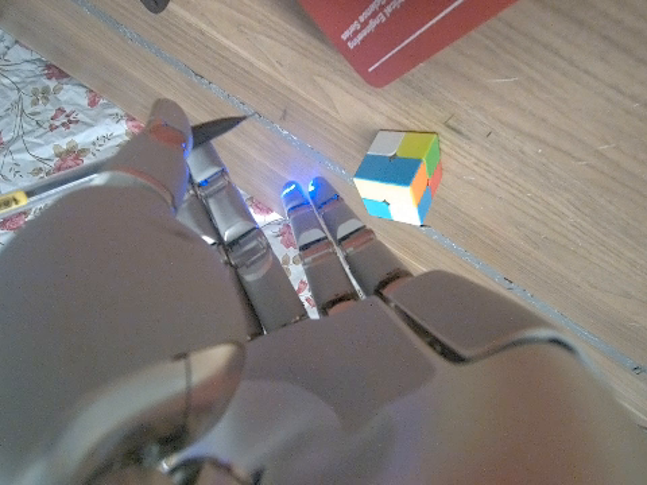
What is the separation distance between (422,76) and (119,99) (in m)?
0.55

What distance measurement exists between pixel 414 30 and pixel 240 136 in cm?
30.2

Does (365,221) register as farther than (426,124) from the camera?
Yes

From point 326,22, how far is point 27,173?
0.64m

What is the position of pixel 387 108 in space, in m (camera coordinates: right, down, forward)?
(0.048, -0.095, 0.246)

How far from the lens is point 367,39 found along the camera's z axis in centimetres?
16.3

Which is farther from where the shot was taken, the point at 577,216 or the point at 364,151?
the point at 364,151

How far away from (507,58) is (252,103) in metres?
0.23

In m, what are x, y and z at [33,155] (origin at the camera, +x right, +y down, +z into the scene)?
(-0.548, -0.151, 0.504)

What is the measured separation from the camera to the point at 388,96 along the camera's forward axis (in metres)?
0.24

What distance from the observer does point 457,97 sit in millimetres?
213

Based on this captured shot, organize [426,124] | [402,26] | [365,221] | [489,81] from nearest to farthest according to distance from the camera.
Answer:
[402,26]
[489,81]
[426,124]
[365,221]

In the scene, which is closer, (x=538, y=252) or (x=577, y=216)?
(x=577, y=216)

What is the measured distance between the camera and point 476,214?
0.995 ft

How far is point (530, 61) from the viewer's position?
0.18 m

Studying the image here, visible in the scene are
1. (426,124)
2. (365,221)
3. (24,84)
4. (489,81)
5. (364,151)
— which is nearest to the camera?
(489,81)

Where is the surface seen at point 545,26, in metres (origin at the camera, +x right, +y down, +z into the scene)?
(0.104, -0.095, 0.162)

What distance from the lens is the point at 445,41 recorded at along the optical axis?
0.484 feet

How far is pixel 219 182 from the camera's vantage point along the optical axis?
0.14 m

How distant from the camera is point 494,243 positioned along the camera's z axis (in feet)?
1.07

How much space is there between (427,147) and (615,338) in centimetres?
30.6

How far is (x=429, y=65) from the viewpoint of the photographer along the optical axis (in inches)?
7.99

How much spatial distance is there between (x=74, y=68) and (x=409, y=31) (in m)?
0.63
